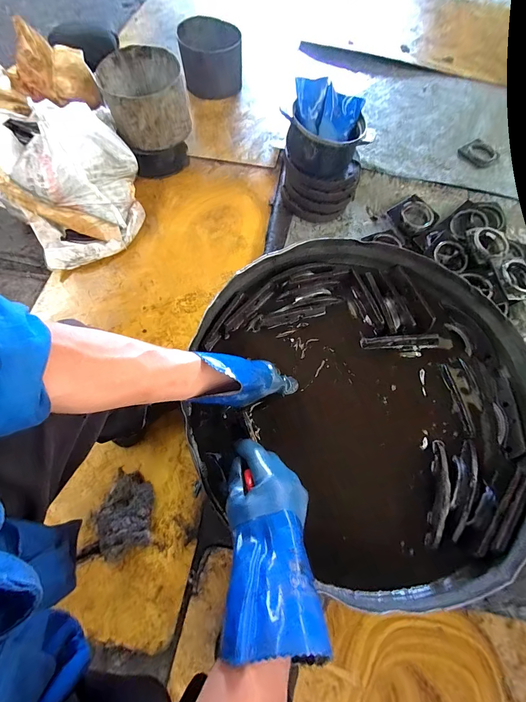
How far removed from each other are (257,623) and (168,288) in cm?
94.8

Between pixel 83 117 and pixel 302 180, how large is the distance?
0.729 meters

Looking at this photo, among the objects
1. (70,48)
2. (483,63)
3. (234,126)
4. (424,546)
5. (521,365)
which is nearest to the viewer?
(424,546)

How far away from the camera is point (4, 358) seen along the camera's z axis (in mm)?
264

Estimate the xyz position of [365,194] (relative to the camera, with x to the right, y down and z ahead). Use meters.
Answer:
(0.393, -0.598, 1.181)

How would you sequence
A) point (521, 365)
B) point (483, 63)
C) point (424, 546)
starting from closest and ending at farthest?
point (424, 546)
point (521, 365)
point (483, 63)

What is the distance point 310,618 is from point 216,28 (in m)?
1.885

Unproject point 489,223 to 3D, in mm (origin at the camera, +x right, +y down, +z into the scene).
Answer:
(788, -442, 1073)

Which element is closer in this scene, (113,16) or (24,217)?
(24,217)

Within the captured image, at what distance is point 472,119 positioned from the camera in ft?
4.535

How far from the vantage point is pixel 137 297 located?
100.2 cm

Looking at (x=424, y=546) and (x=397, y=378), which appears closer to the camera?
(x=424, y=546)

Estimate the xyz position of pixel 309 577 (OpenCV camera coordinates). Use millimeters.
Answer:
(45, 217, 297)

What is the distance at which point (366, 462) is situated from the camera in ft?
1.639

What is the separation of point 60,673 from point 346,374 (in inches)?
21.46

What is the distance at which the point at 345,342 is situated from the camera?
1.919 feet

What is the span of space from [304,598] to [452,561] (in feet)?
0.971

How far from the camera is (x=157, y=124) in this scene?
108.2 cm

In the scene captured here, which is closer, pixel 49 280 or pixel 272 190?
pixel 49 280

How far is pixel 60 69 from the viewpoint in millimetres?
1009

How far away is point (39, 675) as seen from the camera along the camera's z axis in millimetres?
310

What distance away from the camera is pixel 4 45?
4.859ft

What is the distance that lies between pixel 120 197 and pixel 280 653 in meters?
1.258
